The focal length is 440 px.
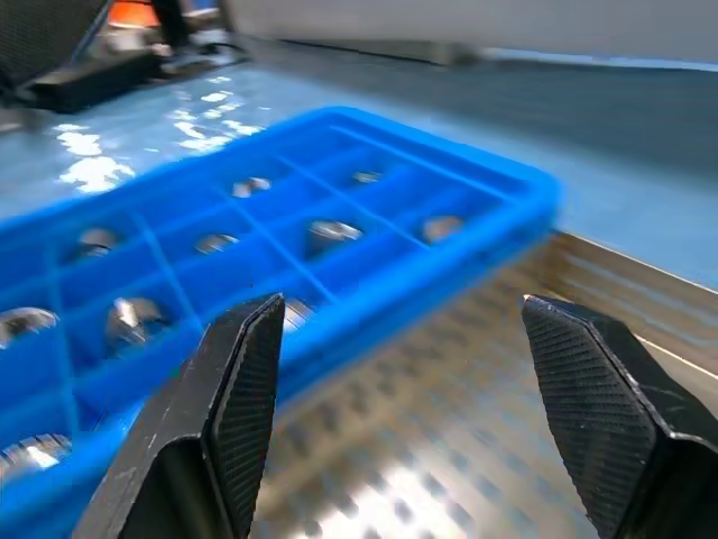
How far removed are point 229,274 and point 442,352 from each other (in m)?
0.120

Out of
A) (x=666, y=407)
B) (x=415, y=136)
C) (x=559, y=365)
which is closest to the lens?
(x=666, y=407)

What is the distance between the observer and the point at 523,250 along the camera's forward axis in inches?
7.97

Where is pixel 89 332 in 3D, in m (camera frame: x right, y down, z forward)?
(-0.129, 0.029, 0.214)

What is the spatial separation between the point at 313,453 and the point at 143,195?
218mm

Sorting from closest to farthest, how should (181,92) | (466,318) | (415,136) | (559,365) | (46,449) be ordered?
1. (559,365)
2. (46,449)
3. (466,318)
4. (415,136)
5. (181,92)

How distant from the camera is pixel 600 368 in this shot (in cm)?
7.2

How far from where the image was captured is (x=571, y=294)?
0.216 metres

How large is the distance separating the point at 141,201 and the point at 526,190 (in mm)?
247

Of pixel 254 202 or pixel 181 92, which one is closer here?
pixel 254 202

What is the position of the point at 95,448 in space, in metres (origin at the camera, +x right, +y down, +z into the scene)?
(-0.074, 0.050, 0.125)

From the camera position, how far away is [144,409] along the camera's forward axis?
0.205 feet

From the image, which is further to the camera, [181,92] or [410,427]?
[181,92]

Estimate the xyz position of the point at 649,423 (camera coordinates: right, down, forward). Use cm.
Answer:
(4.1, 2.1, 6.0)

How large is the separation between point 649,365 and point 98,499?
0.079 meters

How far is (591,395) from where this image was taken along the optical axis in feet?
0.242

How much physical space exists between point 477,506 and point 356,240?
0.131m

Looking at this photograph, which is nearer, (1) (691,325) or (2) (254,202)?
(1) (691,325)

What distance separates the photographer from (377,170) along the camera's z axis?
1.031ft

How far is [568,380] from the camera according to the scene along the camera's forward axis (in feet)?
0.270

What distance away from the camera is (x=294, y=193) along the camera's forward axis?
30.0cm

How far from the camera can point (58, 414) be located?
0.564ft

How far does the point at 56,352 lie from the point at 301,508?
5.46 inches
